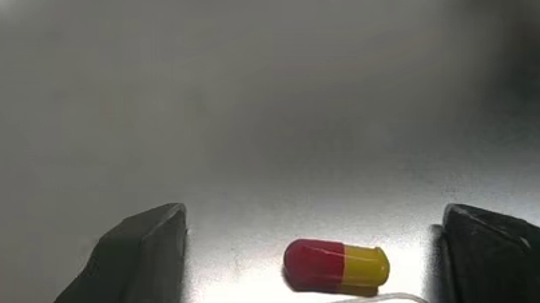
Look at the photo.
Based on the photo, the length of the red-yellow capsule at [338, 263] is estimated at 1.9 cm.
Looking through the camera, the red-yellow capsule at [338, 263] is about 9.7 cm away.
